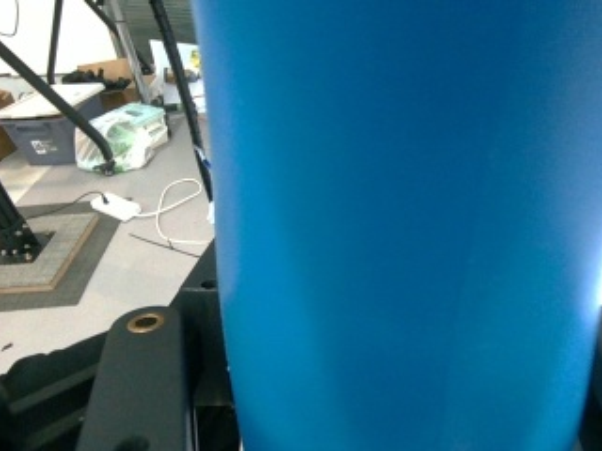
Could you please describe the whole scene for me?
A smooth blue object fills most of the view, with black gripper parts around its lower edges. Behind it on the left is a pale floor with a white power strip and cable, a plastic bag, a grey storage bin and some cardboard boxes. Dark metal poles stand among these things.

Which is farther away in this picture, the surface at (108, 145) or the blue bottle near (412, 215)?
The surface at (108, 145)

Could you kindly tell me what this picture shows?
It shows a large, smooth blue object close to the camera beside a black gripper, with a cluttered indoor floor behind it.

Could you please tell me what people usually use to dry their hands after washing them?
A towel

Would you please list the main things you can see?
Blue object, black gripper, power strip, cable, plastic bag, storage bin, boxes, poles

